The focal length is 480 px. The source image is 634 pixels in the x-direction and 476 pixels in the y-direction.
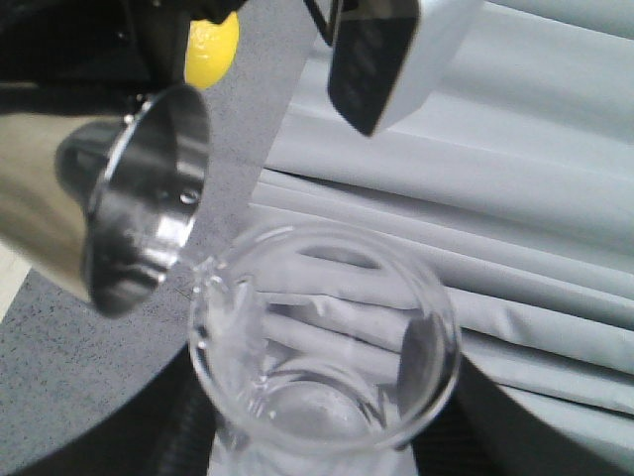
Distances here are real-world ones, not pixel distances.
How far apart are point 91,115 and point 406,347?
0.257ft

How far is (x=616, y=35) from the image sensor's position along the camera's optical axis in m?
0.675

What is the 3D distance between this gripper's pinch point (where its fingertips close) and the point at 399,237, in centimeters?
48.1

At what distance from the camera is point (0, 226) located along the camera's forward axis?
8.3 centimetres

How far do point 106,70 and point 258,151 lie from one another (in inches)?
19.64

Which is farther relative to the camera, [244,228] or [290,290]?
[244,228]

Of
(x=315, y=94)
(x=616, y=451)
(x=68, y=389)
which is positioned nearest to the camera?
(x=68, y=389)

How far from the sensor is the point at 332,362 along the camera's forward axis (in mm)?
106

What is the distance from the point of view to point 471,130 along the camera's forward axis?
2.254 feet

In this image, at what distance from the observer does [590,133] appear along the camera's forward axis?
0.684m

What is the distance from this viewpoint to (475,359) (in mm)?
535

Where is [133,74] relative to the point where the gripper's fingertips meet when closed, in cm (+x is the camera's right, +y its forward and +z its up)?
(-5.1, 1.3, 7.2)

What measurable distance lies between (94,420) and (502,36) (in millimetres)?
677

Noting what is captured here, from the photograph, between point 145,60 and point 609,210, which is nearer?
point 145,60

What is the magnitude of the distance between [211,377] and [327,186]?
0.568 m

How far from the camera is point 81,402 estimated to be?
1.295ft

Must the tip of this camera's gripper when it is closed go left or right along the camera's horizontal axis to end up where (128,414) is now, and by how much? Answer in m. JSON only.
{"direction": "left", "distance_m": 0.031}

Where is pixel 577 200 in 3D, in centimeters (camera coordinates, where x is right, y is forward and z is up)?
(31.3, 59.7, 3.2)

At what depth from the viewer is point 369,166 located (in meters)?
0.640

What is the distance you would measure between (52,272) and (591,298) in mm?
580

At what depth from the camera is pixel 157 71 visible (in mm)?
140

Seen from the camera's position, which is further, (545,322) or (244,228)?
(244,228)

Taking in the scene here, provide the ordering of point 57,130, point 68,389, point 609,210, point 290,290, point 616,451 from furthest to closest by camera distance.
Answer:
point 609,210, point 616,451, point 68,389, point 290,290, point 57,130

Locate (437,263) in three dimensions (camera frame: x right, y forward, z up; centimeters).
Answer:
(13.8, 57.3, -4.2)

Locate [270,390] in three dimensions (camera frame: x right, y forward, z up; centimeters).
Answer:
(-1.0, 10.0, -3.3)

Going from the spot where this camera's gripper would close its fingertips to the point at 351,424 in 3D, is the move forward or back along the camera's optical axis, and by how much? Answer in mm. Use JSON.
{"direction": "back", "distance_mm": 20}

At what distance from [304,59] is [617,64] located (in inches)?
16.68
